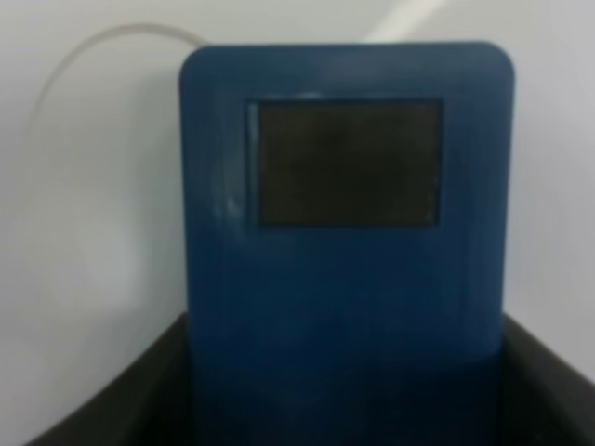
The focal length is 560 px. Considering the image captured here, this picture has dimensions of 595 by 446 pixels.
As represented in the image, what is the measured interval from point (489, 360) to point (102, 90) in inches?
3.71

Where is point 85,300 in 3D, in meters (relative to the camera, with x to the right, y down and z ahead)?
(-0.047, 0.018, 0.128)

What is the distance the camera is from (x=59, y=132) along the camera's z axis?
12.5 cm

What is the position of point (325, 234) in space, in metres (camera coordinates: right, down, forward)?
(0.005, 0.002, 0.090)

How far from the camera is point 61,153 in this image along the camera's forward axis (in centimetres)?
12.5

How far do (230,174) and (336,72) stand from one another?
0.023 metres

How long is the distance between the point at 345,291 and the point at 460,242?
0.065 ft

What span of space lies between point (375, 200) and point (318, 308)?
20 millimetres

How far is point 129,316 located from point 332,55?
0.247ft

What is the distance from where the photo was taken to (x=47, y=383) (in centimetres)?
13.0

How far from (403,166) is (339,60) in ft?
0.062

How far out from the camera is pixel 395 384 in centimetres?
9.4

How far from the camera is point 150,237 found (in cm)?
12.5

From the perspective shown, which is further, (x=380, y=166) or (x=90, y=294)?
(x=90, y=294)

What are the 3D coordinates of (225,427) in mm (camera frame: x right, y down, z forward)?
(-12, 35, 96)

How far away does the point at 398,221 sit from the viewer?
0.294 ft

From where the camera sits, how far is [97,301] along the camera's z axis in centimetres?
12.8

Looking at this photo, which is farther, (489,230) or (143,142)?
(143,142)

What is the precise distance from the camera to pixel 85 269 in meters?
0.127

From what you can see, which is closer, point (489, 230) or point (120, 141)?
point (489, 230)

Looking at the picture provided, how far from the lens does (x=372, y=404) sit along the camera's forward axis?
9.4 cm
